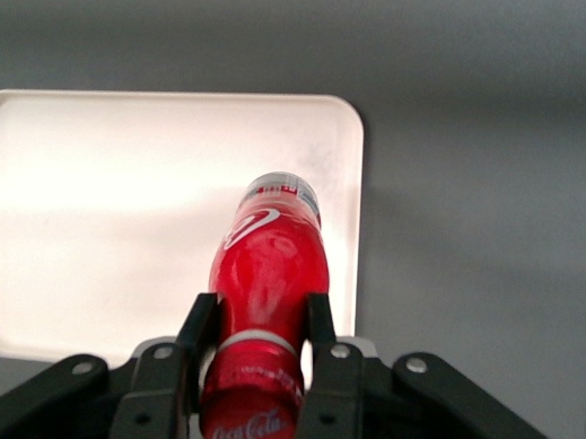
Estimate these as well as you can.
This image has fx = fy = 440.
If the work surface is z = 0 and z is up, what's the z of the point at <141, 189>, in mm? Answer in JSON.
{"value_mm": 0}
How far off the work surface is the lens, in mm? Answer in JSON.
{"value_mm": 401}
